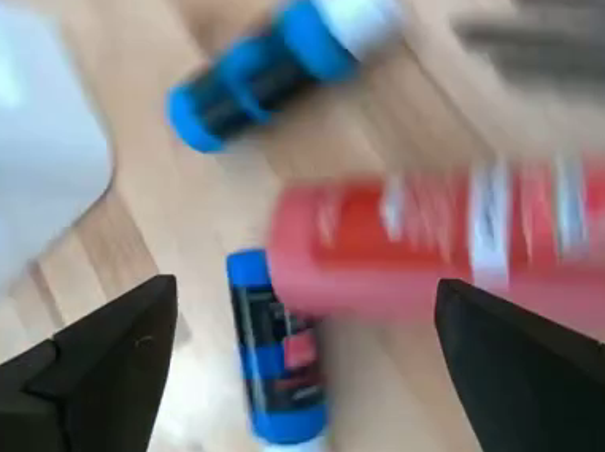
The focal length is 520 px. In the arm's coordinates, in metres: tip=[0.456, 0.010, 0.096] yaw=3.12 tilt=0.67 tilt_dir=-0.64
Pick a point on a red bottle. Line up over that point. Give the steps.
Red bottle: pixel (497, 240)
Where the gripper would land: (389, 275)
Gap right in the image ≈ 0.030 m
Gap up in the image ≈ 0.012 m
Image right, in the arm's axes = (cos(yaw), sin(yaw)) = (cos(3.12), sin(3.12)) = (-1.000, 0.022)
Image up, in the arm's axes = (-sin(yaw), cos(yaw)) = (-0.022, -1.000)
Move = gap right × image right + gap up × image up = 0.030 × (-1.000, 0.022) + 0.012 × (-0.022, -1.000) = (-0.030, -0.011) m
Goal = tip + move = (0.456, 0.010) + (-0.030, -0.011) = (0.426, -0.001) m
Distance to move = √((-0.030)² + (-0.011)²) = 0.032 m
Lined up before moving (within 0.02 m)? 0.032 ≥ 0.02, so no
